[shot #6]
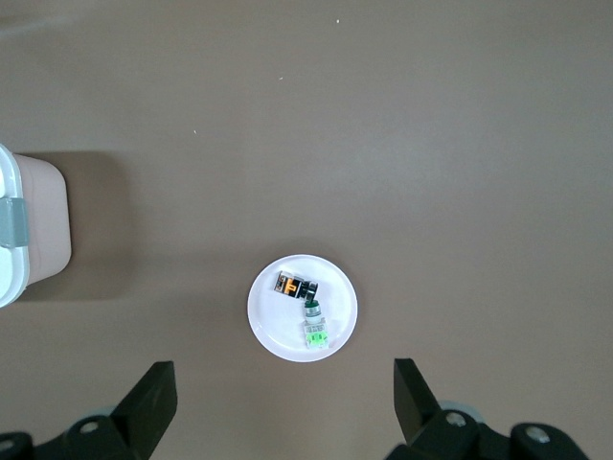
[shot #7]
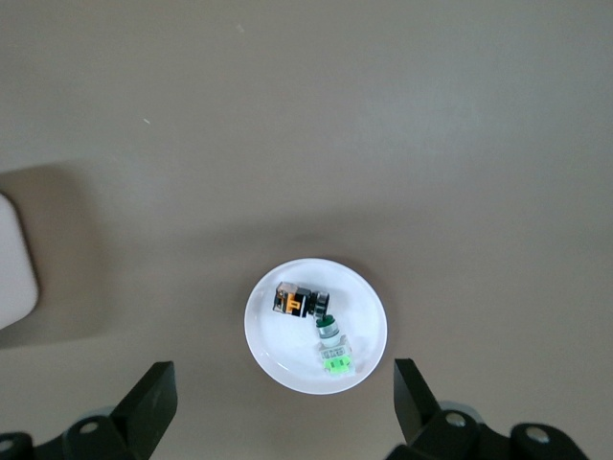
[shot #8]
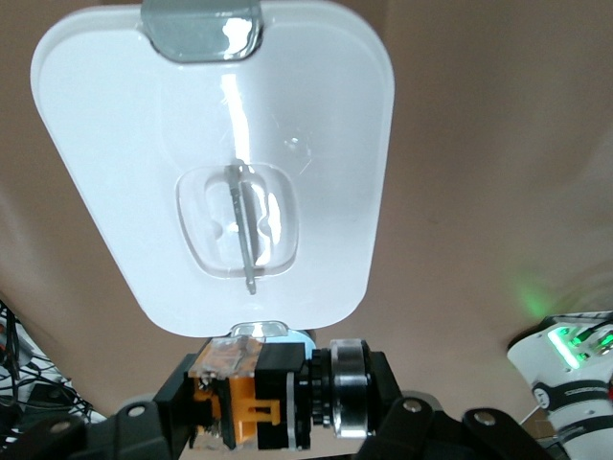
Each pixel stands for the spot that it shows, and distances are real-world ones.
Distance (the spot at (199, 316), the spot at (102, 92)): 24.6 cm
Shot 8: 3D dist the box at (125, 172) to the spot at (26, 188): 27.9 cm
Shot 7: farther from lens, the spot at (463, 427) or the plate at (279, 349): the plate at (279, 349)
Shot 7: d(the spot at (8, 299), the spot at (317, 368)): 42.0 cm
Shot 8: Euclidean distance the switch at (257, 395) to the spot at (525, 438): 8.3 cm
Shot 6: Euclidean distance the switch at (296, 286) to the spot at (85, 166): 41.6 cm
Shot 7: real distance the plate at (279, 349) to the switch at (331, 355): 7.8 cm
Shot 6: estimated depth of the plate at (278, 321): 63.8 cm
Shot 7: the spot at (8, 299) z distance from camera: 48.6 cm
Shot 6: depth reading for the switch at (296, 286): 60.6 cm
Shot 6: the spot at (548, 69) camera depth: 59.2 cm
